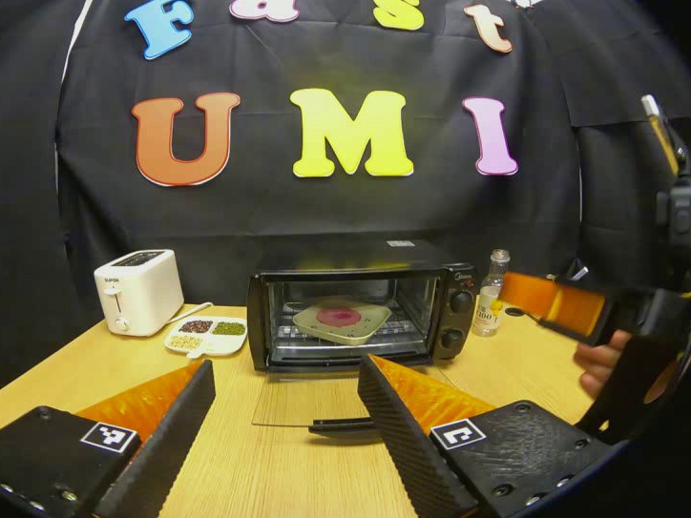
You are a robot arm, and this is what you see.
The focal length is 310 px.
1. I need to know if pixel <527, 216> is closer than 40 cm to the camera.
no
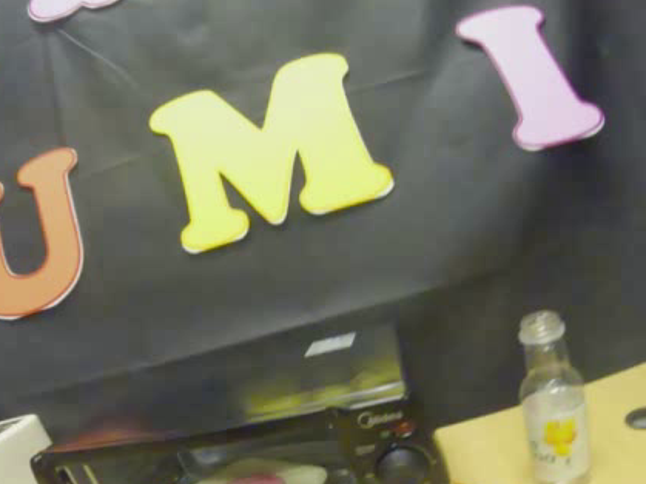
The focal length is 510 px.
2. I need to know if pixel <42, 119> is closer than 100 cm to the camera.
yes
